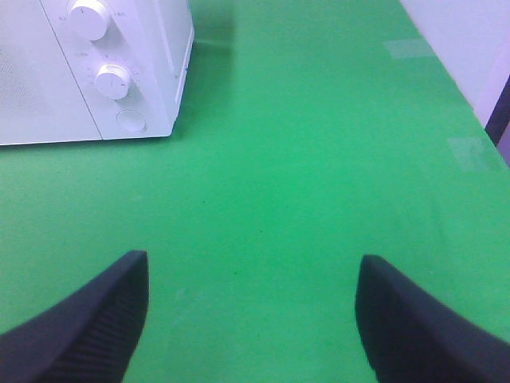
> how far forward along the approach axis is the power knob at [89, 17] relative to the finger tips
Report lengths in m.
Close to 0.320 m.
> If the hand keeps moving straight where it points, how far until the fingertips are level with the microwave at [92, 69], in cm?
Around 36.3 cm forward.
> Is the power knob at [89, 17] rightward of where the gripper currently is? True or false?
False
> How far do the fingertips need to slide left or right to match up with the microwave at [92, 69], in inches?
Around 6.8 in left.
